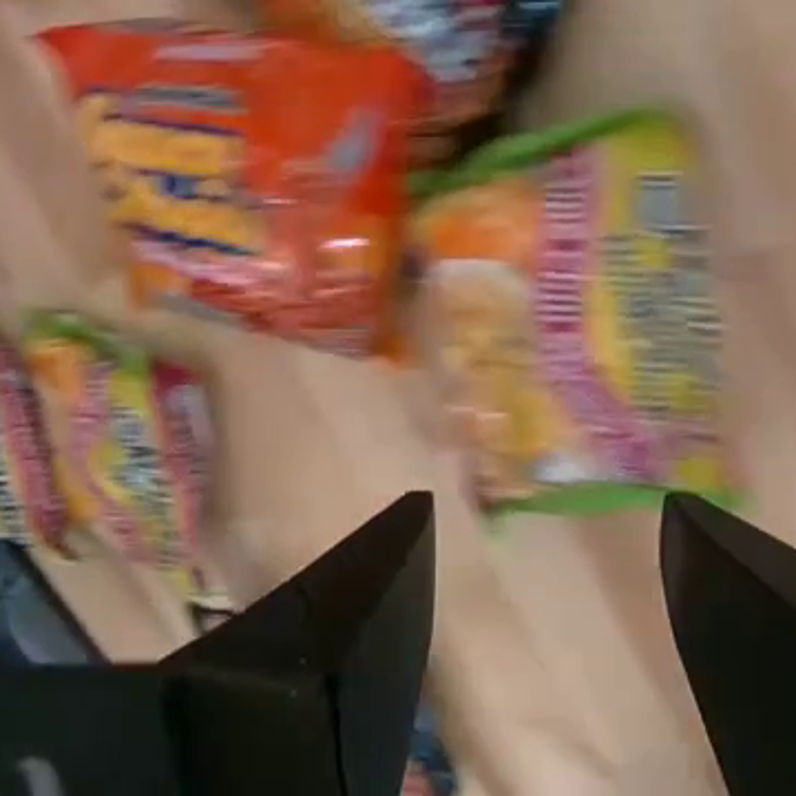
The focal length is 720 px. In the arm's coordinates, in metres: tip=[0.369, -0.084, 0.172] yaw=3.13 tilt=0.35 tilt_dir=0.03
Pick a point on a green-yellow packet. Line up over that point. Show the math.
Green-yellow packet: pixel (587, 310)
Spot straight below the gripper: (667, 306)
Offset right in the image: about -0.027 m
Offset up in the image: about -0.004 m
Image right, in the arm's axes = (cos(yaw), sin(yaw)) = (cos(3.13), sin(3.13)) = (-1.000, 0.012)
Image up, in the arm's axes = (-sin(yaw), cos(yaw)) = (-0.012, -1.000)
Move = offset right * image right + offset up * image up = -0.027 * (-1.000, 0.012) + (-0.004) * (-0.012, -1.000) = (0.027, 0.004) m
Target = tip + move = (0.369, -0.084) + (0.027, 0.004) = (0.396, -0.080) m
Distance to move = sqrt(0.027^2 + 0.004^2) = 0.027 m
Lined up already (within 0.02 m)? 0.027 >= 0.02, so no
